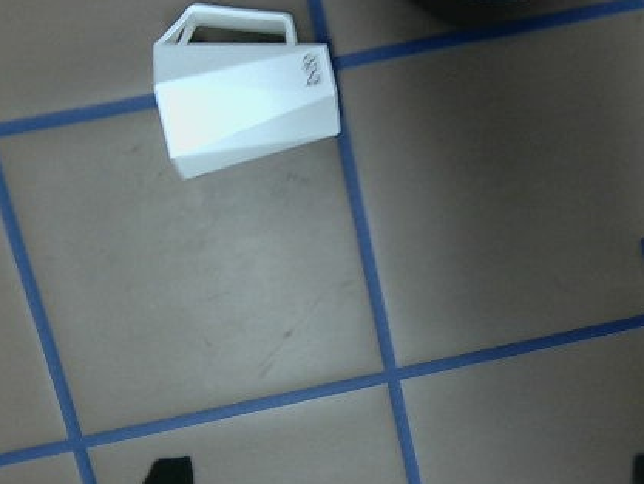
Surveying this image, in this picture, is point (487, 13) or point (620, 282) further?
point (620, 282)

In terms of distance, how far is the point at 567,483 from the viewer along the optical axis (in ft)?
1.904

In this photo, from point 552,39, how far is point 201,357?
13.65 inches

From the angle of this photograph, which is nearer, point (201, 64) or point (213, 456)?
point (201, 64)

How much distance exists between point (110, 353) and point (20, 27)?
23.8cm

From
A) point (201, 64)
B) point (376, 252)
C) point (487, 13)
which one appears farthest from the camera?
point (376, 252)

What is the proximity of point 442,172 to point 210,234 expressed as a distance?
0.174m

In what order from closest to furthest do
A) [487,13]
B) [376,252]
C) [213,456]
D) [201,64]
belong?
[201,64]
[487,13]
[376,252]
[213,456]

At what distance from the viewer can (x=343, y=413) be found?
56.0 centimetres

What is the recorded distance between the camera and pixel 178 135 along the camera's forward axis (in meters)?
0.432

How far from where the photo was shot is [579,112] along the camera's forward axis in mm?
509

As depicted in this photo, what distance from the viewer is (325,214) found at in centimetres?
52.2

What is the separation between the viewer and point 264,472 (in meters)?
0.569

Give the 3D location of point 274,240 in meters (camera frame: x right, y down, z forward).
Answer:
(-0.035, -0.001, 0.526)

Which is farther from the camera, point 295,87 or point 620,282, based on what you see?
point 620,282

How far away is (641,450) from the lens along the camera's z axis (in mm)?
576

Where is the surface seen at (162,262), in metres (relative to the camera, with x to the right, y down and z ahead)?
(-0.115, 0.014, 0.527)

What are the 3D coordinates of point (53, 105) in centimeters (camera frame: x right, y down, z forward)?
(-18.4, -9.4, 49.8)

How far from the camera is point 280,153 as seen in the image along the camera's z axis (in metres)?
0.511

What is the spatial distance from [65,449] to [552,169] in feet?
1.379

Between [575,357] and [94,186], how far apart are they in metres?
0.384

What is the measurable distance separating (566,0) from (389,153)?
16.5 centimetres

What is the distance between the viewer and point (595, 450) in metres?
0.574
